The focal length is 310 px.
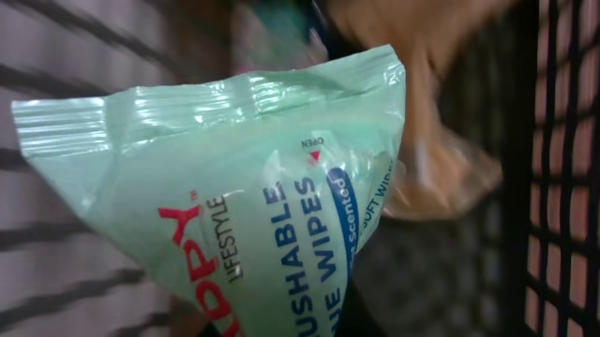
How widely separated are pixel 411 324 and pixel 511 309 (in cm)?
7.5

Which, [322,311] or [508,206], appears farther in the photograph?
[508,206]

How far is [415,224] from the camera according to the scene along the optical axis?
0.251 metres

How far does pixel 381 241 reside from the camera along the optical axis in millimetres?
259

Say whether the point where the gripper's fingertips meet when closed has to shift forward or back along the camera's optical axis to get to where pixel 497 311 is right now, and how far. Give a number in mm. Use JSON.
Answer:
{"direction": "forward", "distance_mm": 135}

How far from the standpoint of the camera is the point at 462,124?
0.791 ft

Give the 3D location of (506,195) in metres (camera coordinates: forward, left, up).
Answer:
(0.230, -0.156, -0.020)

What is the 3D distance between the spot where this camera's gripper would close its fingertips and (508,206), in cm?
20.8

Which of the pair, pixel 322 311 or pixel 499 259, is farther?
pixel 499 259

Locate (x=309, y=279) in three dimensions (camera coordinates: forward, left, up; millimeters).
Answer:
(68, -2, -25)

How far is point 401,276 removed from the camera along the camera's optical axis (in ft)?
0.833

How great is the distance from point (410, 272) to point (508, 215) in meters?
0.087

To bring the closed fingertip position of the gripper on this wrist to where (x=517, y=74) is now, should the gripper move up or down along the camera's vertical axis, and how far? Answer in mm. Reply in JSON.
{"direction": "up", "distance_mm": 107}

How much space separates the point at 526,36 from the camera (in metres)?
0.233

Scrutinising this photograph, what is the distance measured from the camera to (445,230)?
24.3cm

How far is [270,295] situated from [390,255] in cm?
21.1

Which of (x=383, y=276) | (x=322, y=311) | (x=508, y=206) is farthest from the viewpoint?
(x=383, y=276)

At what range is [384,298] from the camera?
258 mm

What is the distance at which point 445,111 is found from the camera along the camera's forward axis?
244 millimetres

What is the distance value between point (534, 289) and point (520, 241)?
3.5 centimetres

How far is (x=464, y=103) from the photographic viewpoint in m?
0.241

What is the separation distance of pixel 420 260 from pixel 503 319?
0.234 ft

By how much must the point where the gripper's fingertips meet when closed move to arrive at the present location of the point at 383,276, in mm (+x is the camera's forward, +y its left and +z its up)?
(163, -71, -58)

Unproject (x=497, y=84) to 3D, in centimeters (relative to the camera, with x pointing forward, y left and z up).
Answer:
(23.6, -15.3, 6.6)

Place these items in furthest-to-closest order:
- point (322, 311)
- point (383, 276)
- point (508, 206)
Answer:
1. point (383, 276)
2. point (508, 206)
3. point (322, 311)

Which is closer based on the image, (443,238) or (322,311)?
(322,311)

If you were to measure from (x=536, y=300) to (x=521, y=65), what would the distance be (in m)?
0.176
